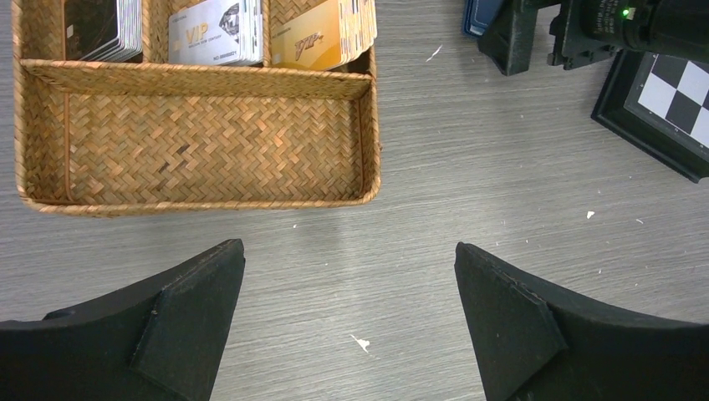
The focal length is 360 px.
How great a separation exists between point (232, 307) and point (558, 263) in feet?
1.180

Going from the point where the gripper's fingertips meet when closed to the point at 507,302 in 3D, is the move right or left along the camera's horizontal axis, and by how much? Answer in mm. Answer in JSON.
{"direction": "right", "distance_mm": 45}

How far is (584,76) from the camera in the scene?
396 mm

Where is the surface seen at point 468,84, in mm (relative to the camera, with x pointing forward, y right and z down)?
(370, 117, -120)

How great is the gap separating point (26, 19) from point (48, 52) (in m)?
0.030

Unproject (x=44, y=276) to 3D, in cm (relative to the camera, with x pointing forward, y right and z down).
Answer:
(29.3, -25.4, 6.2)

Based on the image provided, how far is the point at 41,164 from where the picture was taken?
0.268 m

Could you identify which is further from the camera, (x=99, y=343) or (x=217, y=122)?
(x=217, y=122)

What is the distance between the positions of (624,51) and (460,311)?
336 mm

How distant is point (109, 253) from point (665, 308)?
57.3 cm

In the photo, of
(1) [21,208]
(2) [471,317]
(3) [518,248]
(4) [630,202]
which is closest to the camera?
(2) [471,317]

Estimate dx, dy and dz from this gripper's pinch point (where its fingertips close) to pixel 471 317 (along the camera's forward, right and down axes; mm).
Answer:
(-23, 44, 23)

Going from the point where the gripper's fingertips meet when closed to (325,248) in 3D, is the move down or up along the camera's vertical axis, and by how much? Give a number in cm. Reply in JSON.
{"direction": "down", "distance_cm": 2.5}

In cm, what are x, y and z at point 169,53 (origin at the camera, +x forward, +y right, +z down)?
(30.7, -15.9, -12.7)

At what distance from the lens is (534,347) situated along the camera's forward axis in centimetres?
8.3

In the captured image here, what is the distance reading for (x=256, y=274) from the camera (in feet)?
1.063

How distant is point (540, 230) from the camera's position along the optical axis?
0.378 m

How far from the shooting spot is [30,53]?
26.1cm

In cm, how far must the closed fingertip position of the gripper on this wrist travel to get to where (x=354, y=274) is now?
19.7

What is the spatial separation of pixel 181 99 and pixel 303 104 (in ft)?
0.352

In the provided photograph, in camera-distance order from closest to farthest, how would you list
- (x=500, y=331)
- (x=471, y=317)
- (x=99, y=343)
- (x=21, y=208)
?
(x=99, y=343), (x=500, y=331), (x=471, y=317), (x=21, y=208)

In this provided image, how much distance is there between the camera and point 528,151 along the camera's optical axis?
0.380 metres

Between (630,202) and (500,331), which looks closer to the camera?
(500,331)

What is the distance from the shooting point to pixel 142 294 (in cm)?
8.6

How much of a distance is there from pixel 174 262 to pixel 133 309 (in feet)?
0.860

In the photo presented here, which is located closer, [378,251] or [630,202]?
[378,251]

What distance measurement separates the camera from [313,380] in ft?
1.081
